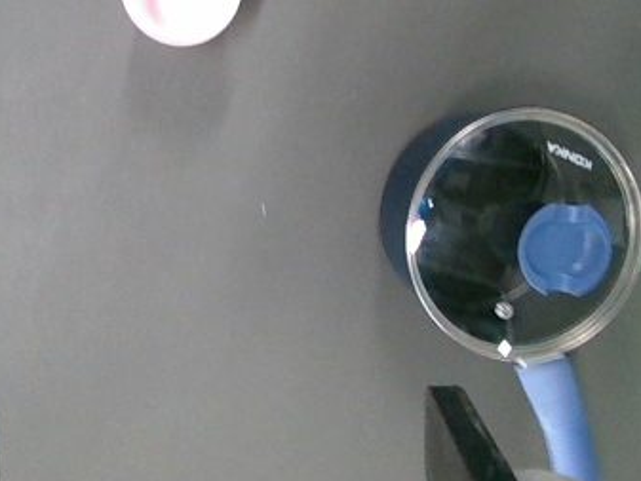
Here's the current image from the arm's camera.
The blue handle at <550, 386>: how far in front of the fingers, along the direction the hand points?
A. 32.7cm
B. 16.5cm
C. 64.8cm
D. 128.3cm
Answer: A
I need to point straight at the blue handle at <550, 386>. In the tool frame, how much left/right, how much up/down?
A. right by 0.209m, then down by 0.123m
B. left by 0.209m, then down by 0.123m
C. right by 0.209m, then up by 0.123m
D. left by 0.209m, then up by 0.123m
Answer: A
